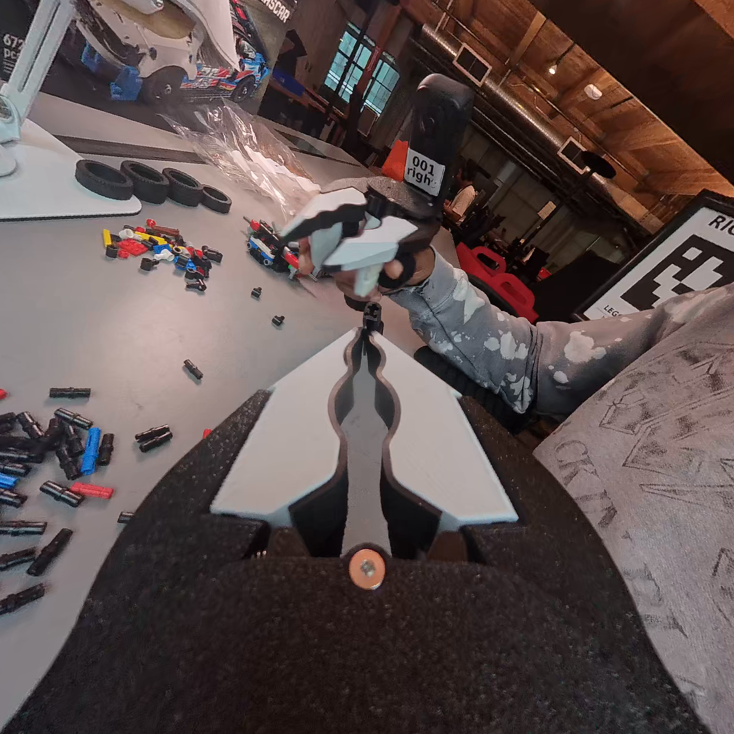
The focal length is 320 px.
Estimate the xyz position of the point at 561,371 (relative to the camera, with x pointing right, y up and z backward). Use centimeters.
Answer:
(23.9, -0.5, -39.2)

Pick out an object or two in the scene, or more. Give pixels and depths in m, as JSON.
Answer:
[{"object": "small black connector pin", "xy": [372, 314], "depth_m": 0.146}, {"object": "grey table", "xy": [111, 326], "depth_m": 0.212}]

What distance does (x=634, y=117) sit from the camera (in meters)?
4.350

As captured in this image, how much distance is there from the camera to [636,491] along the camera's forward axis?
233 millimetres

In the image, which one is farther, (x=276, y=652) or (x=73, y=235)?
(x=73, y=235)

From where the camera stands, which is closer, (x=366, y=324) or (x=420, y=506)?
(x=420, y=506)

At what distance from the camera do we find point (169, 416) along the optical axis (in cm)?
19.2

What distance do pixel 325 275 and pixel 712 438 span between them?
42.9cm

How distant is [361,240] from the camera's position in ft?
0.729

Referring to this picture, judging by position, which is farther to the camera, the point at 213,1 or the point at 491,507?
the point at 213,1

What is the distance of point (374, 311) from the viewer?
0.150 meters

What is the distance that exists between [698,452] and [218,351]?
1.171 ft

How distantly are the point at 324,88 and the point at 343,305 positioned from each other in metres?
5.492

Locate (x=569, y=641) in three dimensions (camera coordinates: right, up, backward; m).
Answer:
(0.028, -0.038, -0.044)

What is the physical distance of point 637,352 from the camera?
1.132 ft

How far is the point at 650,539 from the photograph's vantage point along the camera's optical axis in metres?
0.210

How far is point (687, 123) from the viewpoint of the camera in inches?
118.14

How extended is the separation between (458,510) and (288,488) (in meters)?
0.036
